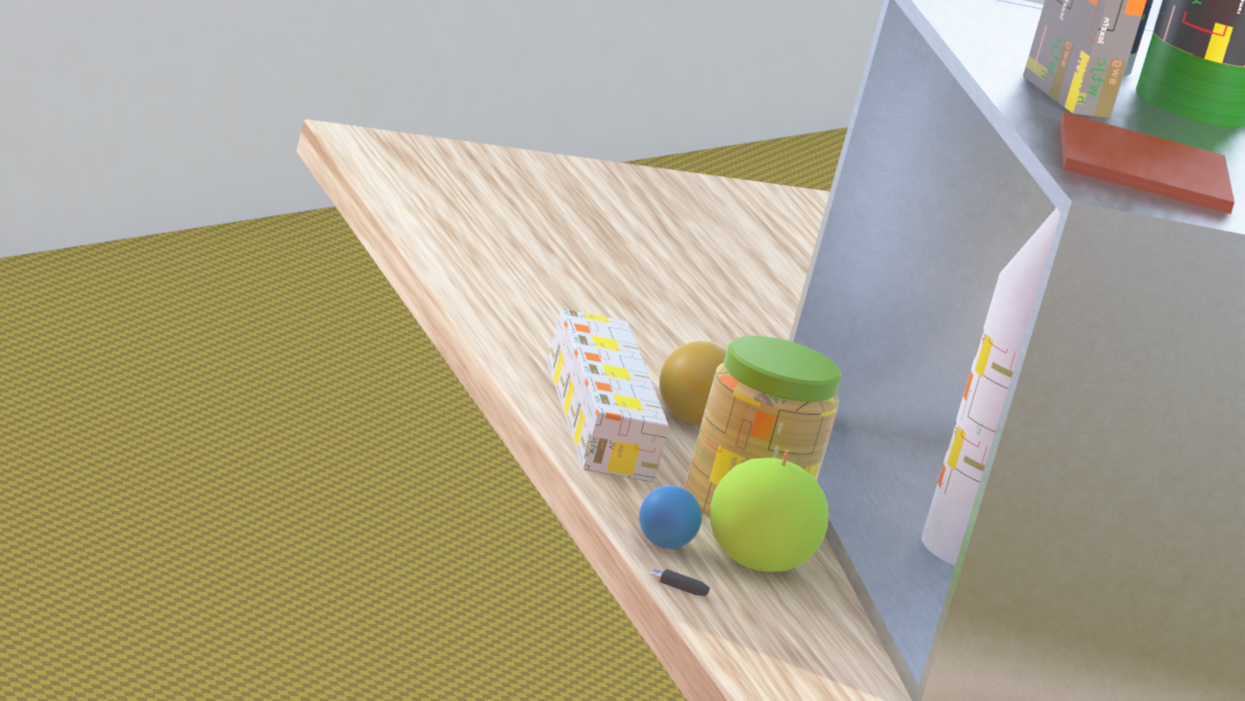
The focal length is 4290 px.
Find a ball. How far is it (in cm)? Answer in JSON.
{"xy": [670, 517], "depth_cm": 268.2}
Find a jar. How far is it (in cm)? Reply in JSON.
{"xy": [764, 411], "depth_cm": 273.7}
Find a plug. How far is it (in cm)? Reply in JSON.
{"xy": [681, 582], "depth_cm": 264.4}
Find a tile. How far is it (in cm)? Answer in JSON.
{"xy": [1146, 163], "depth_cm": 254.5}
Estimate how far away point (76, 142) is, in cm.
569.1
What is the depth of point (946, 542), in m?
2.77
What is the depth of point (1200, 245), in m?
2.48
